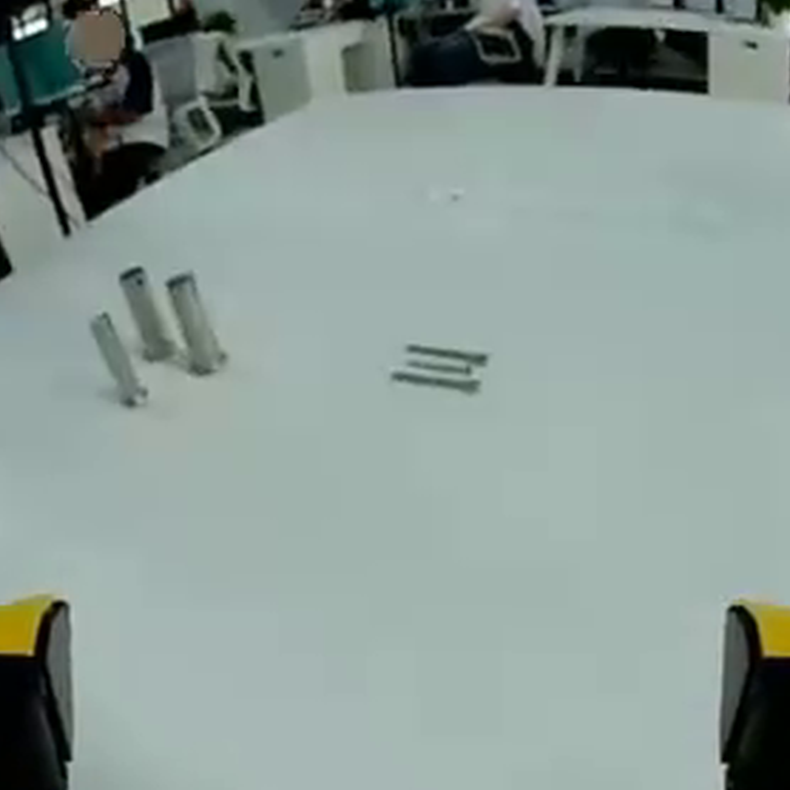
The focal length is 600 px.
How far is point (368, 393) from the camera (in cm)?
34.3
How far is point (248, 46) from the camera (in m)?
3.329
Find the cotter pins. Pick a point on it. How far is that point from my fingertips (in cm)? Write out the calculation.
Where the fingertips would meet: pixel (383, 621), depth ≈ 12.5 cm
Cotter pins: pixel (436, 370), depth ≈ 35.0 cm
Ahead = object depth − fingertip depth = 35.0 − 12.5 = 22.5 cm
Right of the fingertips ≈ 3.7 cm
Down from the fingertips ≈ -4.7 cm
Straight-line distance = √(ahead² + right² + down²) = √(22.5² + 3.7² + (-4.7)²) = 23.3 cm
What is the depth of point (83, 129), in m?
2.336
